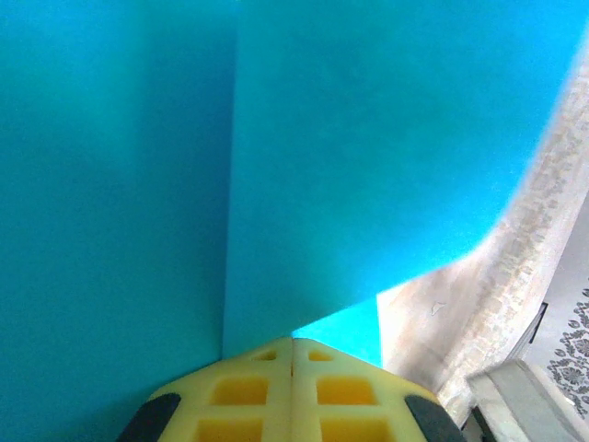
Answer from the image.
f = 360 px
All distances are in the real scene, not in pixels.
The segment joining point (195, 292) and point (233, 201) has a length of 20 mm.
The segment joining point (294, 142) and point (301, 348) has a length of 47 mm.
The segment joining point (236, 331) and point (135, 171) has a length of 42 mm.
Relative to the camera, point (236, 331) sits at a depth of 82 mm.
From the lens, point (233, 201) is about 76 mm away.
